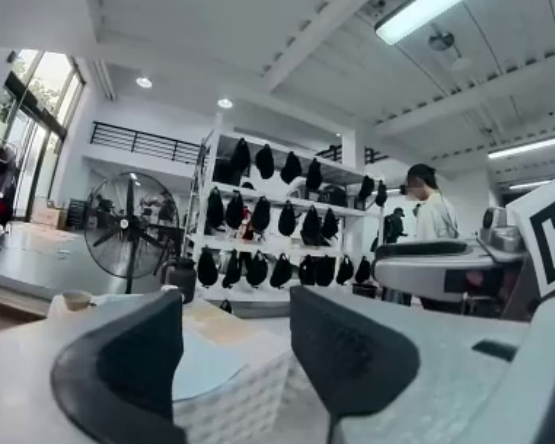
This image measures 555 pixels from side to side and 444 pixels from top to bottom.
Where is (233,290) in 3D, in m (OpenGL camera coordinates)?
(-0.318, -0.526, -1.649)

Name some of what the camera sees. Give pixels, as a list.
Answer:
- table (233,401)

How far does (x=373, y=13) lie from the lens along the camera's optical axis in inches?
51.49

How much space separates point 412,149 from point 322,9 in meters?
3.553

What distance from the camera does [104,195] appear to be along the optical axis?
1350 millimetres

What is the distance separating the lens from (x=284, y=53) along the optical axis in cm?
187.8

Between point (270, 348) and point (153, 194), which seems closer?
point (270, 348)

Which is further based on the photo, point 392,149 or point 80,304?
point 392,149

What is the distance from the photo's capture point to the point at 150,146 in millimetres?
6276

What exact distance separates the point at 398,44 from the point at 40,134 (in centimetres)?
698.9

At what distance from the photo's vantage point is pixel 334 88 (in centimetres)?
246.3

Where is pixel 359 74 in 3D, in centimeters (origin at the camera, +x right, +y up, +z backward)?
(100.5, 163.8, -216.8)

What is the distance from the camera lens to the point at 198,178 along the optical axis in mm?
1877

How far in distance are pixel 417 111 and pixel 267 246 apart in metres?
2.835

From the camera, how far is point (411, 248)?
0.708 ft

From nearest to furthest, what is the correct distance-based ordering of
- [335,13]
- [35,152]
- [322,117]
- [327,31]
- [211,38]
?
1. [335,13]
2. [327,31]
3. [211,38]
4. [322,117]
5. [35,152]

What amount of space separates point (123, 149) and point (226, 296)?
6963mm

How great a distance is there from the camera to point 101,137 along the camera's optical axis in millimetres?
5426
